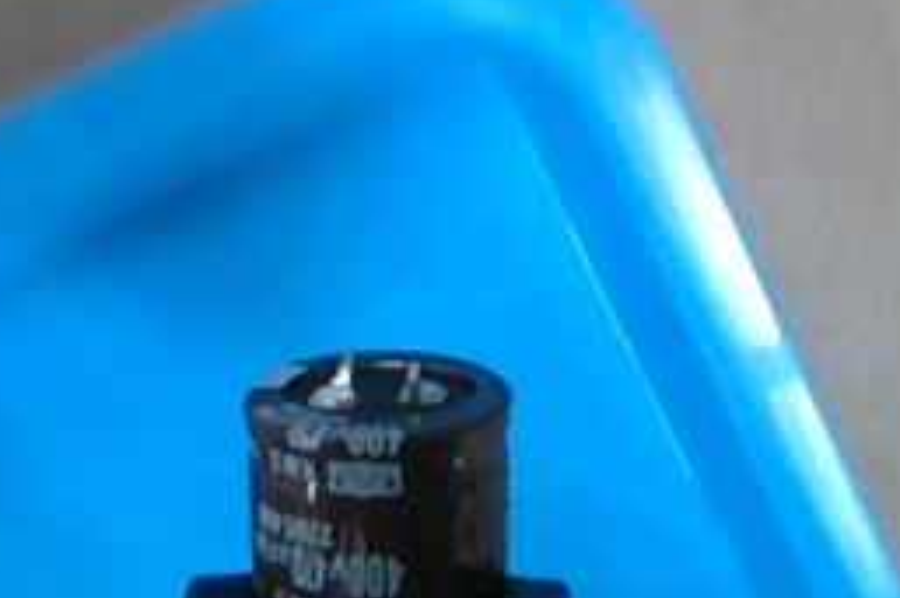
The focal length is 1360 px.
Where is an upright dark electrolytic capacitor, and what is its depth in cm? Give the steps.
Location: (372, 568)
Endpoints: (253, 585), (502, 585)
Apparent span = 502 - 253 = 249 px
True span ≈ 2.7 cm
Depth = focal length · true span / apparent span = 1360 · 2.7 / 249 = 14.7 cm
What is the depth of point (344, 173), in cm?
23.2
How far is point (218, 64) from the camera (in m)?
0.20
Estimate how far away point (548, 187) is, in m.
0.23
